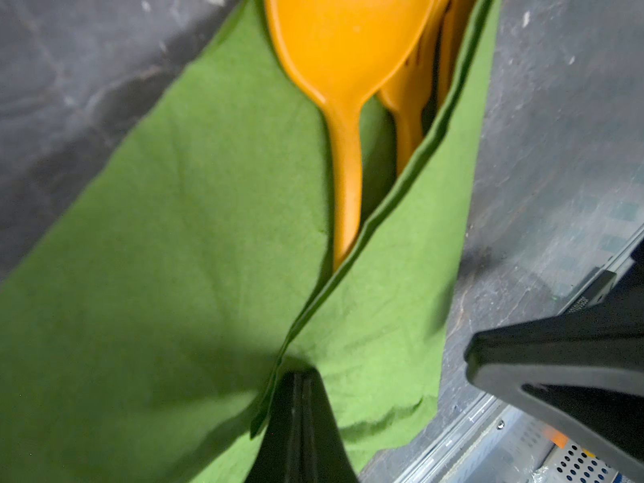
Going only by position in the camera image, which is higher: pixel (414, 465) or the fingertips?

the fingertips

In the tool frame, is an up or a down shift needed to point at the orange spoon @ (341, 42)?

up

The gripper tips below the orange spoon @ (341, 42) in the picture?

yes

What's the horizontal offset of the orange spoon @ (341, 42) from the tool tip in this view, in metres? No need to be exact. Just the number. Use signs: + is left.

-0.01

